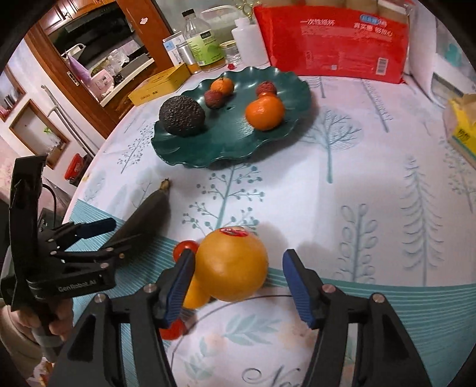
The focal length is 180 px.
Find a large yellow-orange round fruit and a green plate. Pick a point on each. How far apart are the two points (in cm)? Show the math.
Large yellow-orange round fruit: at (230, 257), depth ≈ 10.1 cm
Green plate: at (227, 136), depth ≈ 21.7 cm
Offset in the image plane ≈ 11.6 cm
Depth offset = 21.7 − 10.1 = 11.6 cm
Total distance = √(offset in the image plane² + depth offset²) = √(11.6² + 11.6²) = 16.4 cm
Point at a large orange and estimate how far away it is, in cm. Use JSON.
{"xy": [265, 113], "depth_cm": 17.4}
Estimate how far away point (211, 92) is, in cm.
23.1
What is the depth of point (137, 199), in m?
0.223
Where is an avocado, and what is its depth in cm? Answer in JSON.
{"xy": [181, 114], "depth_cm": 20.5}
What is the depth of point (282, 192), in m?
0.165
